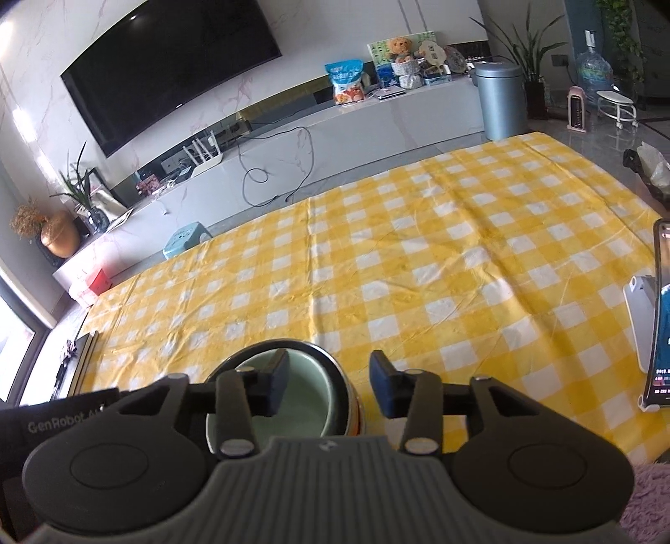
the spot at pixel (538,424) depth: 6cm
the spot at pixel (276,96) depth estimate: 147cm
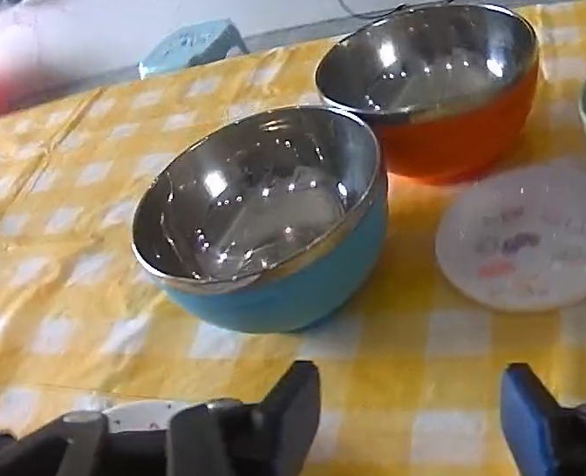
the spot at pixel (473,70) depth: 36cm
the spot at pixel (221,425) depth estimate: 9cm
